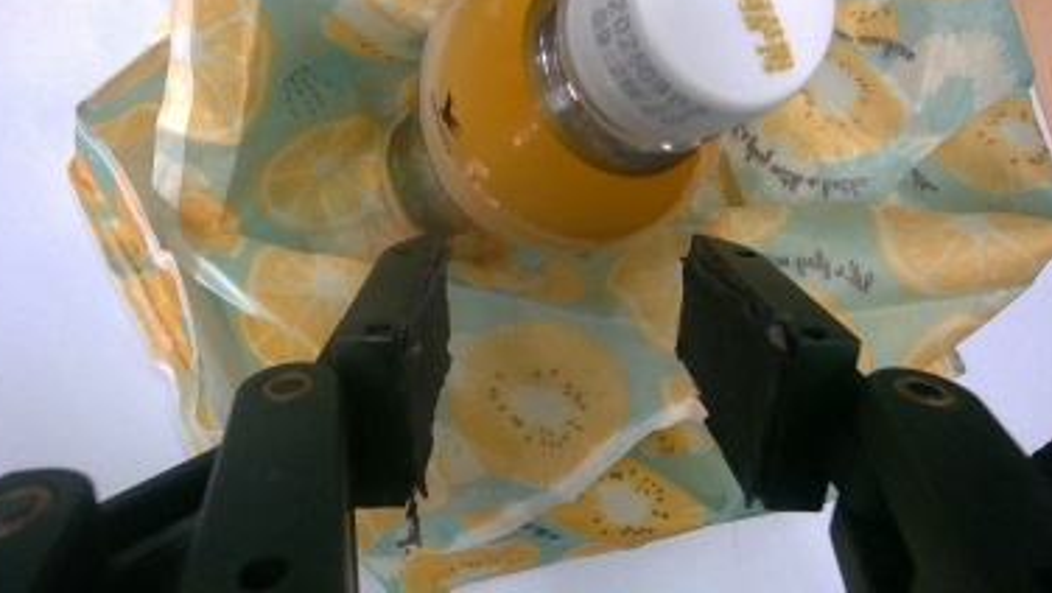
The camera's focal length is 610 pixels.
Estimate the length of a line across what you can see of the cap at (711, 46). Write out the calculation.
Actual span ~ 3.9 cm
Endpoints: (535, 46), (826, 46)
Span in pixels = 826 - 535 = 291 px
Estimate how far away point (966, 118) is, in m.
0.188
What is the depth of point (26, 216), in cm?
19.2
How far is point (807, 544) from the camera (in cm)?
27.1
